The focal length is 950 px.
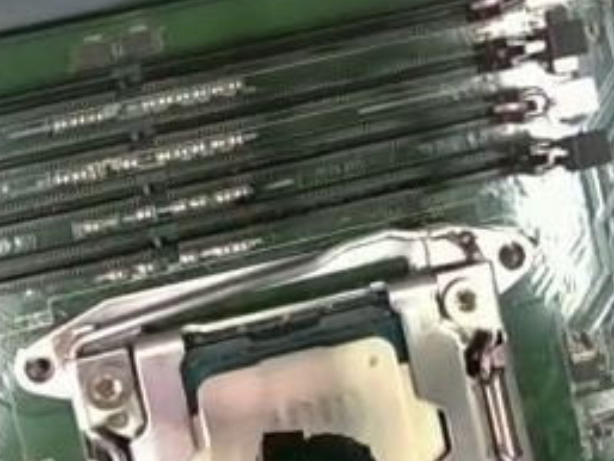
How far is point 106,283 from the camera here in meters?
0.182

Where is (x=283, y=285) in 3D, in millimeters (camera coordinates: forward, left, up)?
(185, 5, -10)

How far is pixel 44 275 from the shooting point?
0.180m

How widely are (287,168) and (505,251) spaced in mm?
46

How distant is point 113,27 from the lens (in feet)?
0.577

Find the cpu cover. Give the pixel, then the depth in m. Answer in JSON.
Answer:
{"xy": [486, 400], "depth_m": 0.189}

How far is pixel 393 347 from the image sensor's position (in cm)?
18.4

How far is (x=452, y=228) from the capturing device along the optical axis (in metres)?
0.188

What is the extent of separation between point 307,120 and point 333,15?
0.021 meters

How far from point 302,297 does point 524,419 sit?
0.052m

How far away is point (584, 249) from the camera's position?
19.5 cm

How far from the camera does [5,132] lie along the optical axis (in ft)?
0.574

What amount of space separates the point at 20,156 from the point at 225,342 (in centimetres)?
5.2

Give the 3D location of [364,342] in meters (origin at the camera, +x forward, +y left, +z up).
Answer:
(0.183, -0.010, -0.021)

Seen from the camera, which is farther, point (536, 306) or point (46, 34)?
point (536, 306)

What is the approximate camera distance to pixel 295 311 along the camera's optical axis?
7.25 inches
